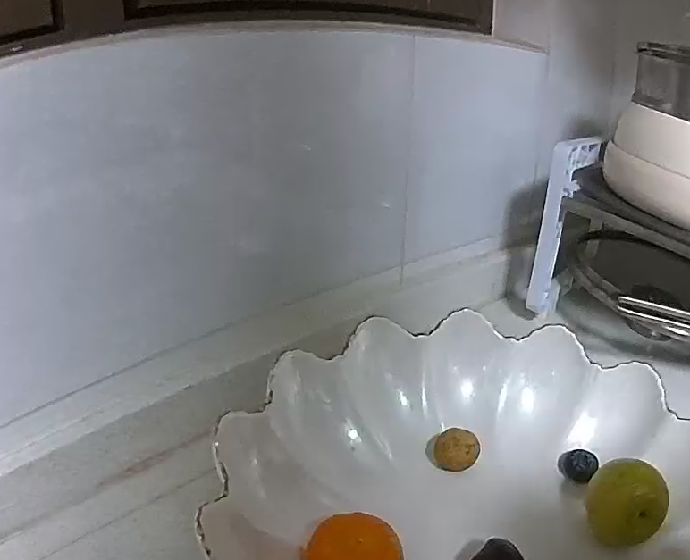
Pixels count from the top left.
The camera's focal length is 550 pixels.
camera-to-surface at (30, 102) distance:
22cm
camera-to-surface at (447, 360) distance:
33cm
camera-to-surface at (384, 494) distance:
28cm
